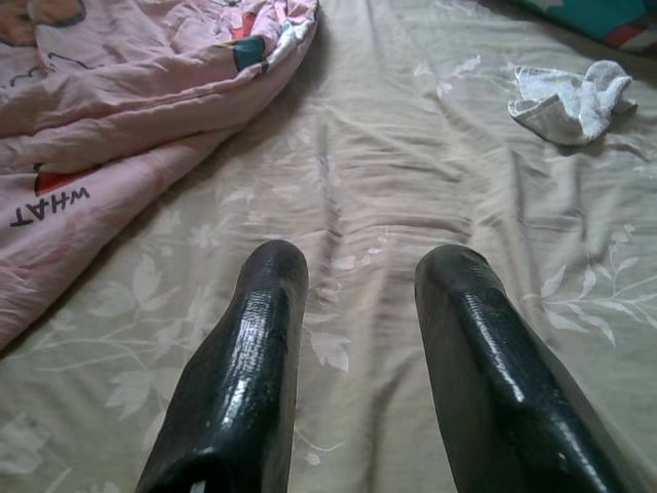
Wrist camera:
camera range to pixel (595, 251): 44.1 cm
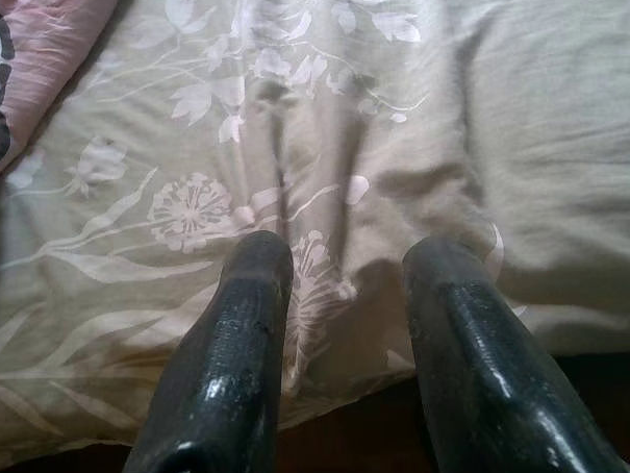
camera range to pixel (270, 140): 28.8 cm
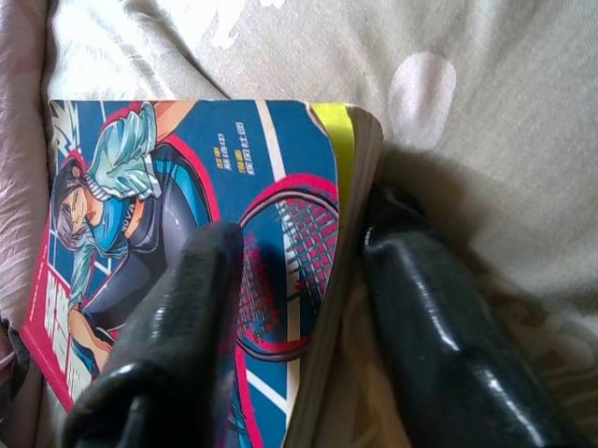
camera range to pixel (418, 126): 9.1 cm
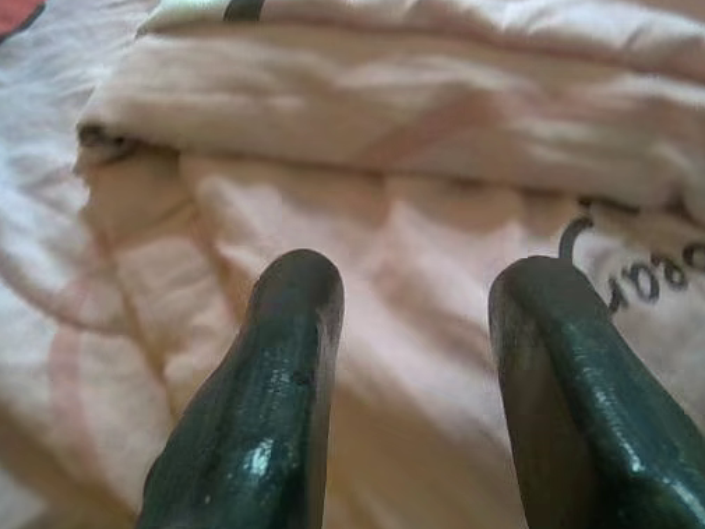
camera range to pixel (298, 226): 19.2 cm
